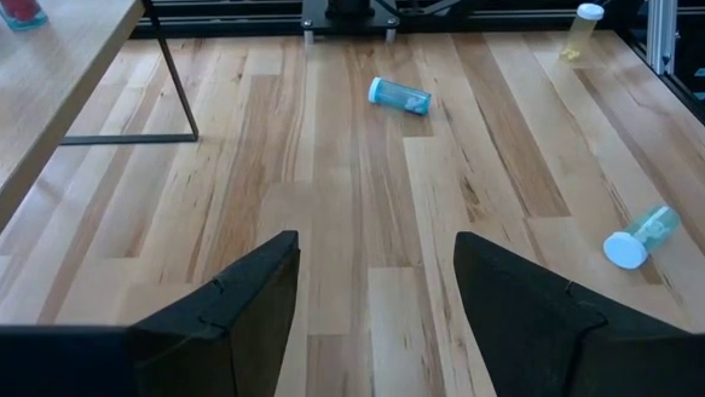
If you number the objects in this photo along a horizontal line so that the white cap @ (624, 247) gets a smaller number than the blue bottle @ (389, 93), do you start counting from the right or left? Right.
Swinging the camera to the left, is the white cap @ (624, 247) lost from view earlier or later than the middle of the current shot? Earlier.
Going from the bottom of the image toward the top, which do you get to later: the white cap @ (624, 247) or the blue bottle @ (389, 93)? The blue bottle.
